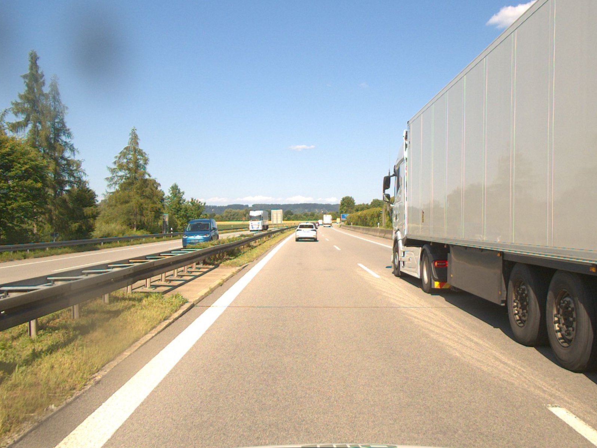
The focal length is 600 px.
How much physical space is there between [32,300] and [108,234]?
52.2m

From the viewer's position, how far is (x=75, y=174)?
48286mm

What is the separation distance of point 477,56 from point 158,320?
6.22 metres

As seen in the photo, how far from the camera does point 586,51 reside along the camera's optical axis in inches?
230

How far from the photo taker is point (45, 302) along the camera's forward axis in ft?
22.6

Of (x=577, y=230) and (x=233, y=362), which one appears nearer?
(x=577, y=230)

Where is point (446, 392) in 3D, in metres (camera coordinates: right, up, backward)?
(1.33, -1.44, -5.37)

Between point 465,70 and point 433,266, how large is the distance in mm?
4107

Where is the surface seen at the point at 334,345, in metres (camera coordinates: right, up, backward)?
(0.44, -1.42, -7.40)

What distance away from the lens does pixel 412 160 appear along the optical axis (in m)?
15.0

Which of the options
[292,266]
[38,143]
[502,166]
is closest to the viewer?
[502,166]

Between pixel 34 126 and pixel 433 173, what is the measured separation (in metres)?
39.2

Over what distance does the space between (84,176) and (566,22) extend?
156ft

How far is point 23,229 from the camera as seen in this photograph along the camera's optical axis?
38.2 meters

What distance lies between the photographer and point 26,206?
36.4m

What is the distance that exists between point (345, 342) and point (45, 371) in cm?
350

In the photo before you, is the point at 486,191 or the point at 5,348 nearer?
the point at 5,348

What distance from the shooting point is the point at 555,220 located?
21.2 feet

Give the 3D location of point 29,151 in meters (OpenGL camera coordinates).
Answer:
(-16.23, 4.18, -36.91)

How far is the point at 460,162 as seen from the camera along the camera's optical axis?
34.4 feet

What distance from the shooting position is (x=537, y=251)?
7.04 metres

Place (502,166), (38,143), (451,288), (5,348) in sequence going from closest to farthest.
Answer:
(5,348) < (502,166) < (451,288) < (38,143)

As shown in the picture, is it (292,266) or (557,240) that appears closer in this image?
(557,240)
